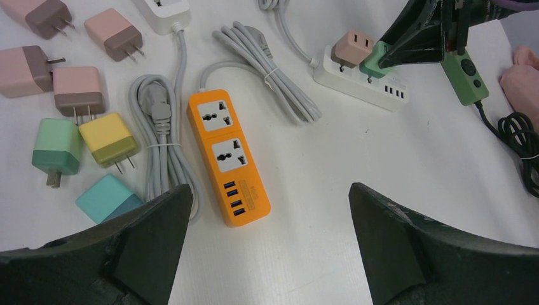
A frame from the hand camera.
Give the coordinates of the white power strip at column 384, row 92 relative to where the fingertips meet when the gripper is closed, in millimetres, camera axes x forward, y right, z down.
(268, 171, -112)

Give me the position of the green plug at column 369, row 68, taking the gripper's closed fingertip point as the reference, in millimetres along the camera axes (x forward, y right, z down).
(249, 141, -143)

